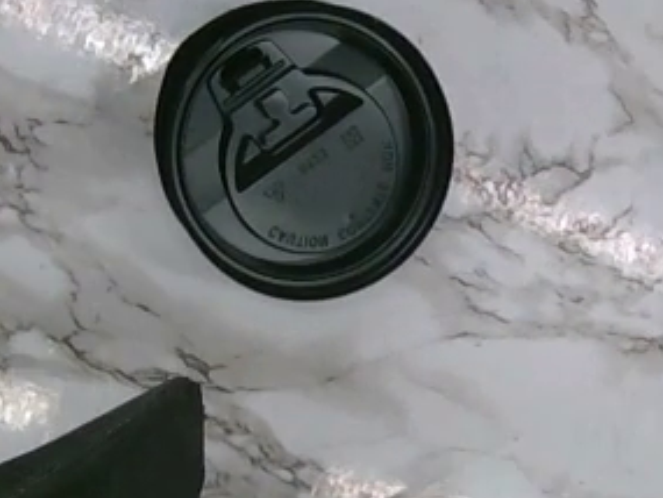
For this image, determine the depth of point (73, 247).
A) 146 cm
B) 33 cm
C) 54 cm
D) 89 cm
B) 33 cm
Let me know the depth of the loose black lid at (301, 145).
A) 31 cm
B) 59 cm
A) 31 cm
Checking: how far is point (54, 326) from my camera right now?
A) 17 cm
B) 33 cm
B) 33 cm
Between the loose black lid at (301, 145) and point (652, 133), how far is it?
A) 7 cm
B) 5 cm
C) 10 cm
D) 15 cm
D) 15 cm
